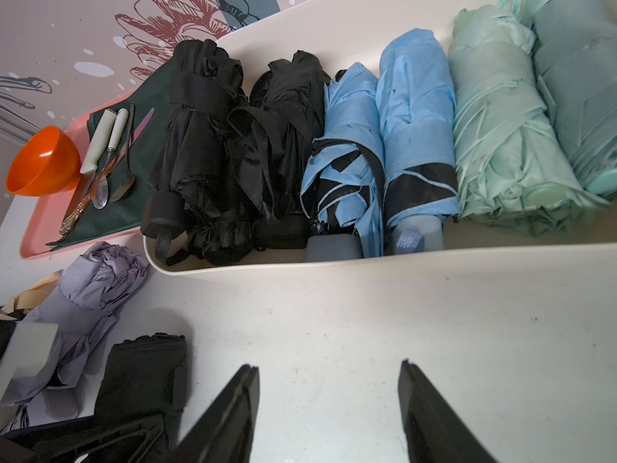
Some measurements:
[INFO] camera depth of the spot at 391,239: 18.9 cm
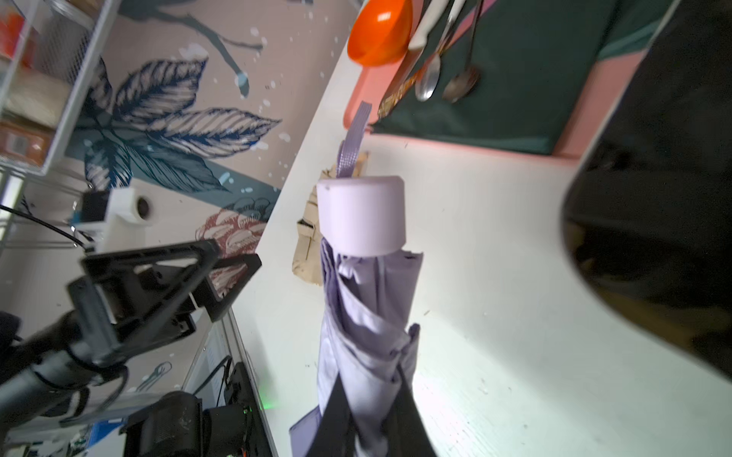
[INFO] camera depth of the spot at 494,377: 20.7 cm
